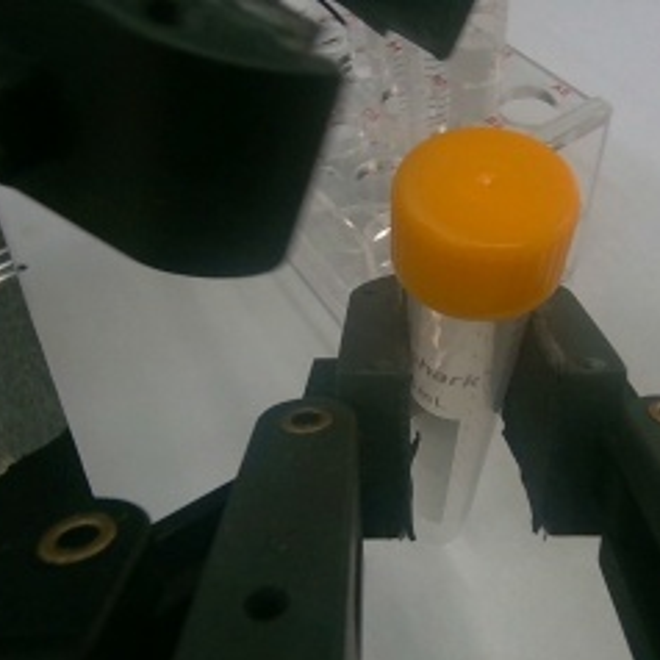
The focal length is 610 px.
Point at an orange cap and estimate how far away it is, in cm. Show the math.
Location: (483, 187)
Opposite edges: (485, 128), (485, 317)
Size in the image = 317 - 128 = 189 px
True size ≈ 1.9 cm
Depth = focal length * true size / size in the image = 610 * 1.9 / 189 = 6.1 cm
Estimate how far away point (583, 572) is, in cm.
16.6
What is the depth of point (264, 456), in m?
0.064
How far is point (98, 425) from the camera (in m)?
0.201
